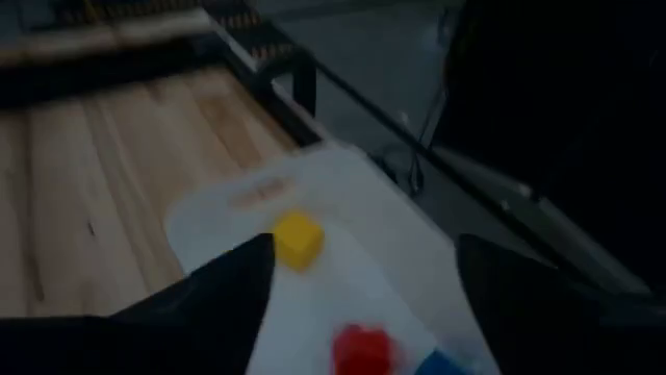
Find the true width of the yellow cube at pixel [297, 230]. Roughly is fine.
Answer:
4 cm
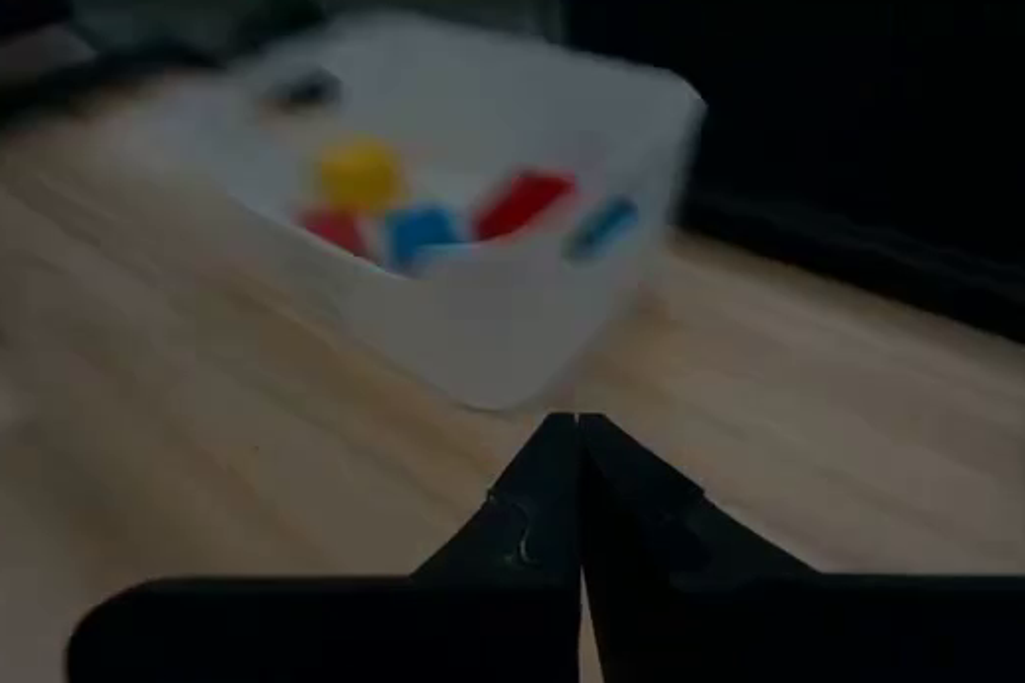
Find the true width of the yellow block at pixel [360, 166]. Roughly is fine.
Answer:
4 cm
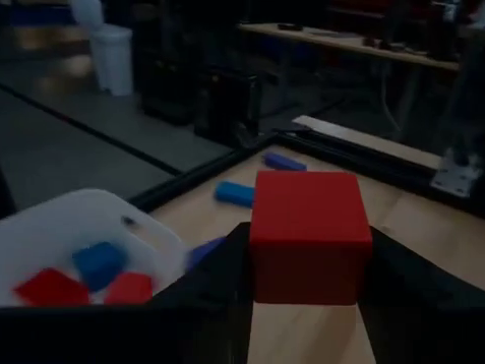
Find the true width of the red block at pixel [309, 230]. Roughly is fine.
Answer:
3 cm
